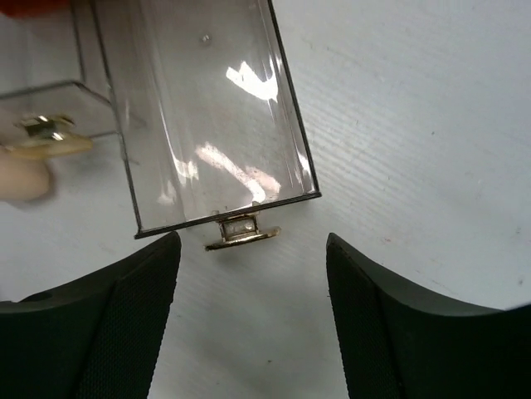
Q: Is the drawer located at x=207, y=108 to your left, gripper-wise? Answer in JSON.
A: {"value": true}
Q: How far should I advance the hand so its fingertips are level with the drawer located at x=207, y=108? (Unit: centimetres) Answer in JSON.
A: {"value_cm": 9.1}
